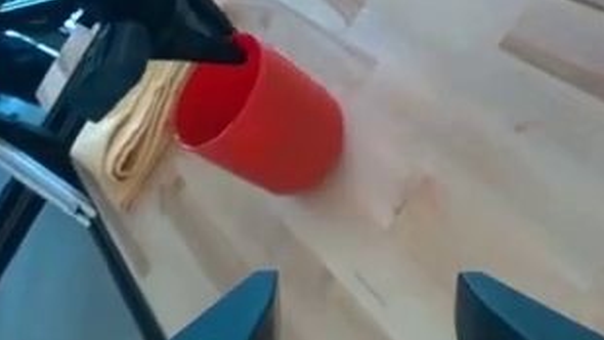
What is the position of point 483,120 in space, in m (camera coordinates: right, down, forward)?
(0.110, -0.030, 0.380)

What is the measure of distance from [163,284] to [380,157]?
0.230m

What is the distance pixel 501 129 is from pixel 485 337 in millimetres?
296

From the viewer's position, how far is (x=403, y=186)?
40.2 centimetres

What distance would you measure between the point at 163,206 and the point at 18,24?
25.0 centimetres

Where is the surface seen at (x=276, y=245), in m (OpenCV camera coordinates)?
(-0.018, 0.055, 0.462)

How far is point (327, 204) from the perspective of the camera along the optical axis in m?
0.442

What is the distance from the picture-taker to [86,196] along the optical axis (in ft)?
2.285

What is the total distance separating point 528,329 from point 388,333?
0.994 feet

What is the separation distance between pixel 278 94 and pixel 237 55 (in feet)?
0.144

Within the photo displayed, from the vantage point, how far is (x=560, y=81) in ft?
1.163

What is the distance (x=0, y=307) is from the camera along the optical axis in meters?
0.757

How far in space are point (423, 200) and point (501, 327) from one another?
30.7cm

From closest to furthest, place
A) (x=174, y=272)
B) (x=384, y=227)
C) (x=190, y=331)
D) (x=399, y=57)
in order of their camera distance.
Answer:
(x=190, y=331) < (x=384, y=227) < (x=399, y=57) < (x=174, y=272)

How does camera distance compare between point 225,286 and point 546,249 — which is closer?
point 546,249

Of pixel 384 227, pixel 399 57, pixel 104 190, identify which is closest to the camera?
pixel 384 227

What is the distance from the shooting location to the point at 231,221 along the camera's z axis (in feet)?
1.657

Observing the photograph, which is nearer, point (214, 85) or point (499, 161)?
point (499, 161)

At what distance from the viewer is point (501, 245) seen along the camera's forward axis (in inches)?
13.57

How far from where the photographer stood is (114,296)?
58.7 centimetres

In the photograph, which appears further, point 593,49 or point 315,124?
point 315,124

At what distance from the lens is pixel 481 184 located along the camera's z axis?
365 mm

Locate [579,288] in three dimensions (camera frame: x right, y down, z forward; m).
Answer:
(0.138, 0.059, 0.309)
